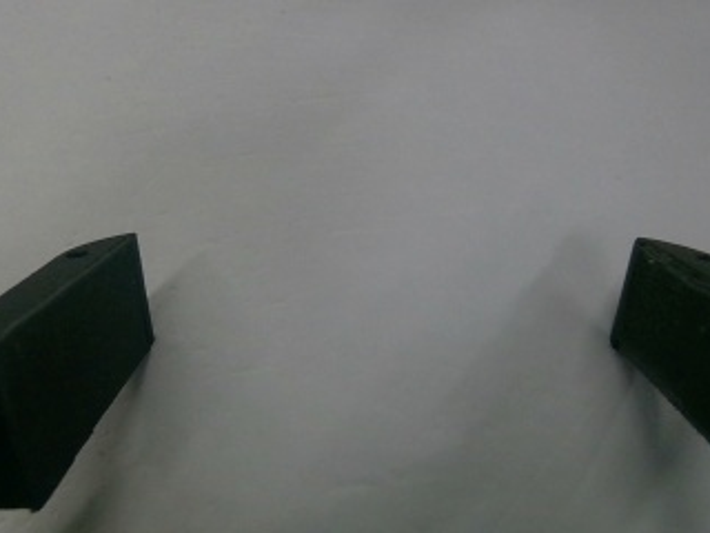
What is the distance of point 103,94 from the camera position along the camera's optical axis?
121 millimetres

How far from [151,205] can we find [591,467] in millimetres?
105

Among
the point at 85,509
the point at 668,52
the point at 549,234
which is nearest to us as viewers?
the point at 85,509

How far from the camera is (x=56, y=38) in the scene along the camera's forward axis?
0.127m

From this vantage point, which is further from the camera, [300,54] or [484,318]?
[300,54]

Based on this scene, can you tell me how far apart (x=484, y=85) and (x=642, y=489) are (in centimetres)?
9.8

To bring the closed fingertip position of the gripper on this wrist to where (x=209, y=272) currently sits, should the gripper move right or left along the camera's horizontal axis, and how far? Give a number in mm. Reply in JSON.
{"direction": "left", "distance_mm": 35}

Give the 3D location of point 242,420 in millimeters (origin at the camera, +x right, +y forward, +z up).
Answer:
(-21, 90, -29)

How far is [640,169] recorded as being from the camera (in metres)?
0.117

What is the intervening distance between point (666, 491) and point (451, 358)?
0.147 feet

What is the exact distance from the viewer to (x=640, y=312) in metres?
0.081

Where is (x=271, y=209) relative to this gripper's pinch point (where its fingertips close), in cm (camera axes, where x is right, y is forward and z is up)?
(-2.3, 0.1, 0.8)

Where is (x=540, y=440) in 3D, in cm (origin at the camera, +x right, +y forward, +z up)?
(3.5, 9.1, -3.3)

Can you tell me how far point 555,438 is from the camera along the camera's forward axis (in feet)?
0.298

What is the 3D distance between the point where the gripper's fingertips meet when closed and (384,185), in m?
0.016

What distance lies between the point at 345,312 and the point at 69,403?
0.169 ft

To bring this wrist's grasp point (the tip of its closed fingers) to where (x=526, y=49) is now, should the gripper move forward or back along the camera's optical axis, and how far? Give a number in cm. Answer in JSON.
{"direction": "forward", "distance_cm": 2.4}

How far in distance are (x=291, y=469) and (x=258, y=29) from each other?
112mm

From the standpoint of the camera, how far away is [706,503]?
0.286 feet

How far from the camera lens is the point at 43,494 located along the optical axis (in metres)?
0.061

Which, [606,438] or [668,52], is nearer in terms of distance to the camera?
[606,438]

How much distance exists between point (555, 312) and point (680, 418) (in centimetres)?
3.0

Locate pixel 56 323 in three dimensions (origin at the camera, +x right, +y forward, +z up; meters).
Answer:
(-0.040, 0.063, -0.007)

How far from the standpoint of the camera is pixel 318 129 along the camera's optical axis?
11.9cm

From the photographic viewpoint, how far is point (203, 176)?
11.2 centimetres

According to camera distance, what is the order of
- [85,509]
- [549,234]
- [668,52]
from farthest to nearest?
[668,52], [549,234], [85,509]

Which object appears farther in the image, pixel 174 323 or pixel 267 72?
pixel 267 72
